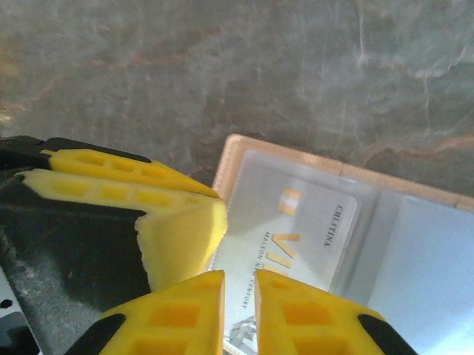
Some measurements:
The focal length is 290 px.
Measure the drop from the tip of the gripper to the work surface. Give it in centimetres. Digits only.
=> 4.9
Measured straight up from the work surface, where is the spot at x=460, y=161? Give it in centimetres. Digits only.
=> 0.0
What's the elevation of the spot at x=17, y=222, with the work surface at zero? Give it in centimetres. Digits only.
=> 9.9
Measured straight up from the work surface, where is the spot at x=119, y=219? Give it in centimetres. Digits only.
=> 8.3
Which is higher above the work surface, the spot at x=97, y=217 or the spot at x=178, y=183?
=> spot at x=97, y=217
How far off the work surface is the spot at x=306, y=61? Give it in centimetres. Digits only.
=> 0.0
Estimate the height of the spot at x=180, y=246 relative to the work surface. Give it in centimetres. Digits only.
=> 6.3
